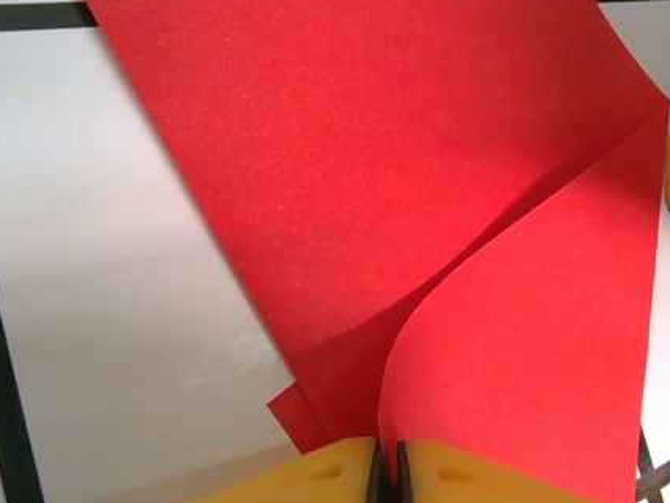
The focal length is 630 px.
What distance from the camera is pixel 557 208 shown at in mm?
115

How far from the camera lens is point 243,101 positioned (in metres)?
0.098

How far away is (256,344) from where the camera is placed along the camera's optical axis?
94 mm

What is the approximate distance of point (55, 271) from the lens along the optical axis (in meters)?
0.086

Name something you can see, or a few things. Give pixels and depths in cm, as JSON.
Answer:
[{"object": "paper", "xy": [353, 126], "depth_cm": 10.4}]

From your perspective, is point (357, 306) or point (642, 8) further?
point (642, 8)

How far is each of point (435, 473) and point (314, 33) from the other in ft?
0.233

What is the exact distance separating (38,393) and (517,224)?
8.0cm

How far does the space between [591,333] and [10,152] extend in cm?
9.9

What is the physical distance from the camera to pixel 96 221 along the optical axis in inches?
3.49

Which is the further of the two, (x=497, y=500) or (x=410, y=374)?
(x=410, y=374)

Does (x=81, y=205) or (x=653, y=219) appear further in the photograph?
(x=653, y=219)

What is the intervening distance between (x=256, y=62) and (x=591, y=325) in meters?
0.076

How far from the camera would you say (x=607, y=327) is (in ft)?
0.376

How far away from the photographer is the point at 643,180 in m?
0.125

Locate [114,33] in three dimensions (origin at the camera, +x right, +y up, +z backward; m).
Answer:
(-0.032, 0.032, -0.093)

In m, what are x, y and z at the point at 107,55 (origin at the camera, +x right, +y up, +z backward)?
(-0.033, 0.029, -0.093)

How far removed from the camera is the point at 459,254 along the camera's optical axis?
0.353 ft
